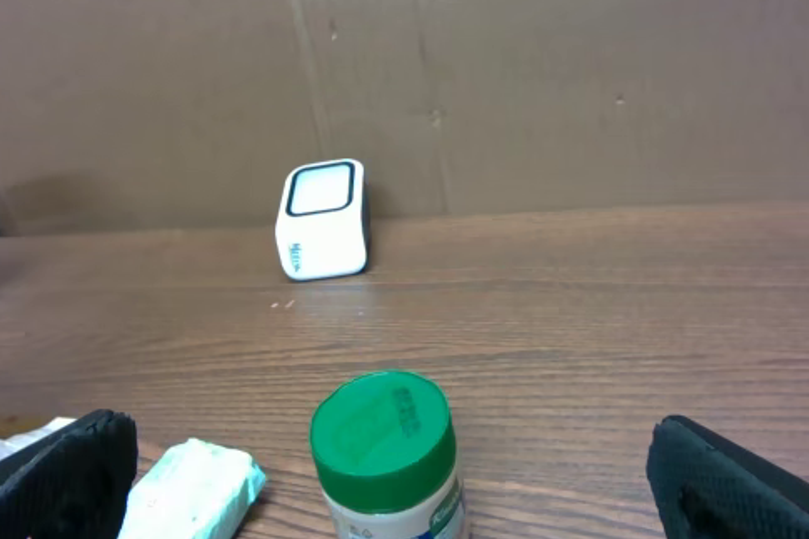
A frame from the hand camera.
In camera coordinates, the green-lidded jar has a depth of 24.1 centimeters.
